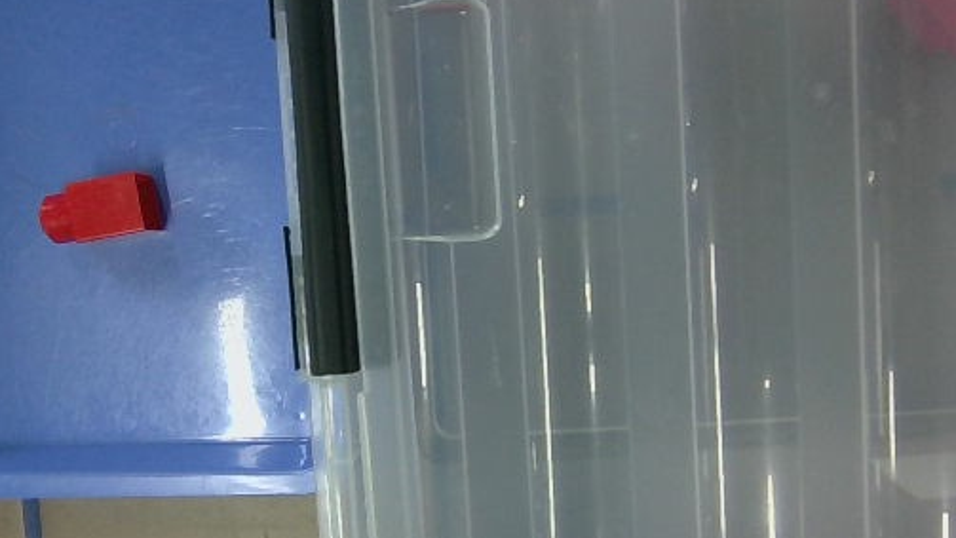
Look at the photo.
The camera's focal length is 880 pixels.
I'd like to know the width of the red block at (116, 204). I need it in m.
Something like 0.030 metres.
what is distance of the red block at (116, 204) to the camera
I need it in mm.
It's about 457 millimetres away.
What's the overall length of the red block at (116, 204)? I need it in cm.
Somewhere around 6.1 centimetres.
